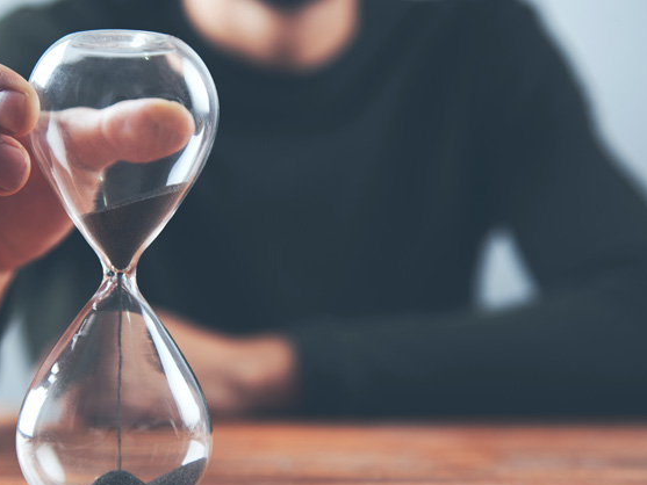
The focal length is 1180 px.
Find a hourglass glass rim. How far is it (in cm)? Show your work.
Position in the image: (122, 42)
Opposite edges: (64, 41), (177, 43)
Size in pixels = sqrt((177 - 64)**2 + (43 - 41)**2) = 113 px
Real size ~ 3.8 cm
Distance = focal length * real size / size in pixels = 1180 * 3.8 / 113 = 39.7 cm
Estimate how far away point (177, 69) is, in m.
0.389
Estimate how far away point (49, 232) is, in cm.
48.0
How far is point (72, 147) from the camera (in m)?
0.386
